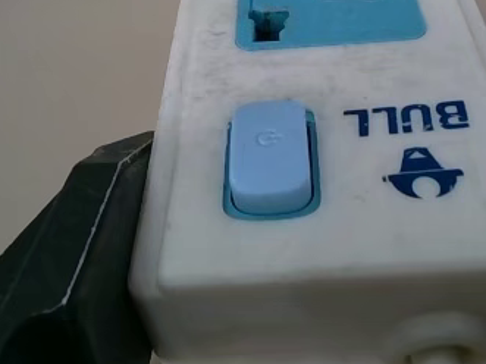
The small blue switch is roughly 1.0 centimetres across.
Measured from the camera, the small blue switch is 7.6 centimetres away.
